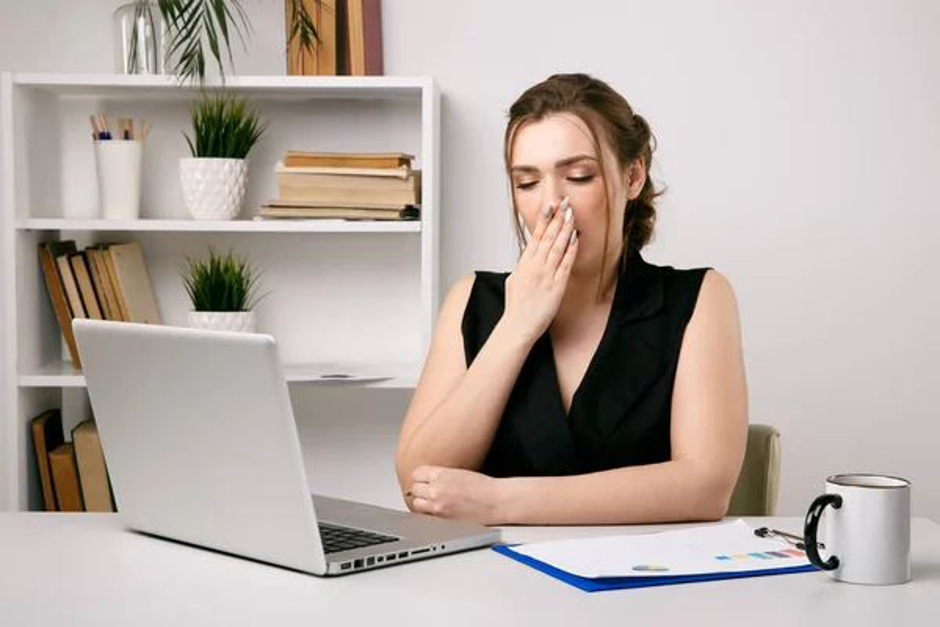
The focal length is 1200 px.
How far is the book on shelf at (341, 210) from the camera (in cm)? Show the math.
Edge pixels: (261, 209), (420, 212)
Physical size ≈ 37.8 cm
Apparent size = √((420 − 261)² + (212 − 209)²) = 159 px
Depth = focal length × physical size / apparent size = 1200 × 37.8 / 159 = 285.3 cm
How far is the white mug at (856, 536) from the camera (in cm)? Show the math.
Edge pixels: (856, 473), (856, 584)
Physical size ≈ 11.4 cm
Apparent size = 584 − 473 = 111 px
Depth = focal length × physical size / apparent size = 1200 × 11.4 / 111 = 123.2 cm
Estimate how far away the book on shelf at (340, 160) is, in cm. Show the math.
Edge pixels: (284, 158), (411, 161)
Physical size ≈ 30.2 cm
Apparent size = √((411 − 284)² + (161 − 158)²) = 127 px
Depth = focal length × physical size / apparent size = 1200 × 30.2 / 127 = 285.4 cm
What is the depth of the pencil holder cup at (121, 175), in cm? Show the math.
Edge pixels: (118, 139), (118, 219)
Physical size ≈ 19.5 cm
Apparent size = 219 − 139 = 80 px
Depth = focal length × physical size / apparent size = 1200 × 19.5 / 80 = 292.5 cm
